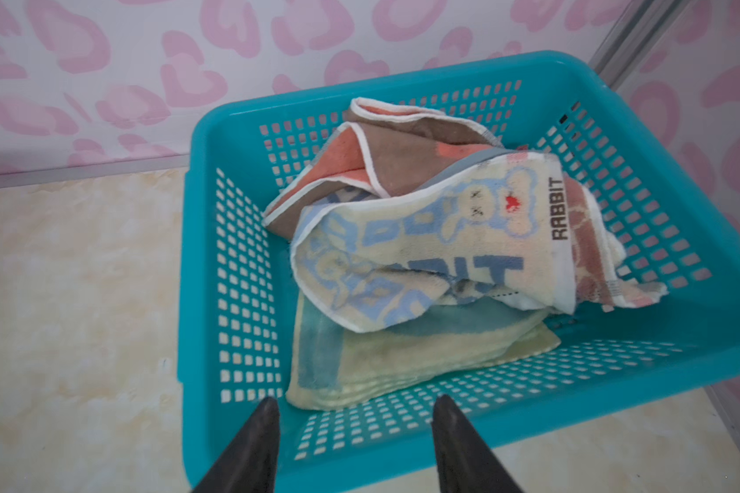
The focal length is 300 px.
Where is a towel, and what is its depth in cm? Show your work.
Position in the image: (347, 367)
Edge pixels: (293, 351), (527, 356)
Apparent size = √((527 − 293)² + (356 − 351)²) = 234 px
Physical size ≈ 19.6 cm
Distance from the camera = focal length × physical size / apparent size = 300 × 19.6 / 234 = 25.1 cm
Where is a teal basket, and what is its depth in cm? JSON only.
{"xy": [629, 356], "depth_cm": 18.8}
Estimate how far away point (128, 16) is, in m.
0.258
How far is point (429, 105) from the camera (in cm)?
27.8
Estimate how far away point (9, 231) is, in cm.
32.1
